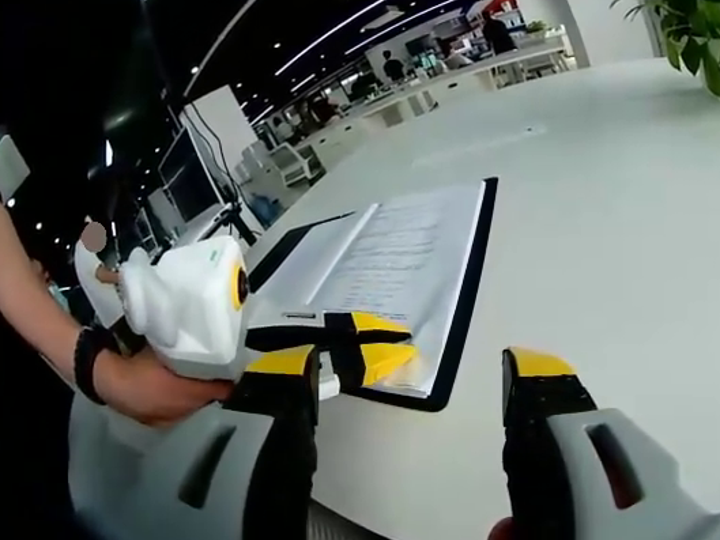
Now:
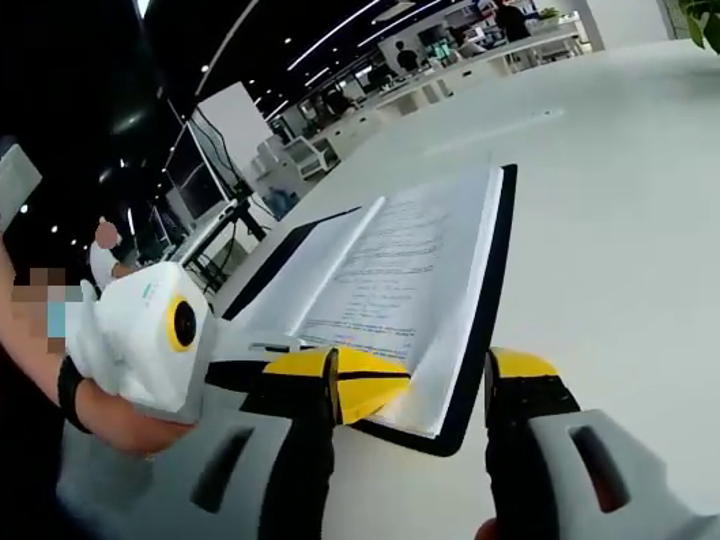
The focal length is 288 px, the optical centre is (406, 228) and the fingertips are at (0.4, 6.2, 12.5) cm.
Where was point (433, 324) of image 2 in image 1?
[424, 311]
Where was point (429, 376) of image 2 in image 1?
[421, 351]
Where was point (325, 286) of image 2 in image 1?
[326, 279]
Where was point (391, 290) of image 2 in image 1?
[385, 283]
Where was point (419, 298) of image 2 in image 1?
[411, 290]
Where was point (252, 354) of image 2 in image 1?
[289, 320]
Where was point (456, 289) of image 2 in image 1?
[443, 284]
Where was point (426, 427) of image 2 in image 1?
[418, 389]
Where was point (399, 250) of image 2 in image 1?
[392, 250]
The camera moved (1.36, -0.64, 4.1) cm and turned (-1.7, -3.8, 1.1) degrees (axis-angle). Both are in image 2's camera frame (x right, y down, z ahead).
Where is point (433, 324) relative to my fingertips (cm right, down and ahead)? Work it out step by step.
Match in image 1: (424, 311)
Lens distortion: too large to triangulate
Depth by eye ≈ 19.4 cm
Right of the camera ≈ 1.9 cm
Down from the camera ≈ 6.8 cm
From the fingertips = (right, down, depth) − fingertips = (1.9, 6.8, 19.4) − (0.4, 6.2, 12.5) = (1.5, 0.6, 6.9) cm
Between the fingers? no
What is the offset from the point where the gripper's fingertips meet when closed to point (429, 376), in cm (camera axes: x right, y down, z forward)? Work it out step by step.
Match in image 1: (421, 351)
Lens distortion: too large to triangulate
Depth by eye ≈ 16.0 cm
Right of the camera ≈ 1.4 cm
Down from the camera ≈ 9.1 cm
From the fingertips = (right, down, depth) − fingertips = (1.4, 9.1, 16.0) − (0.4, 6.2, 12.5) = (1.0, 2.9, 3.5) cm
Between the fingers? no
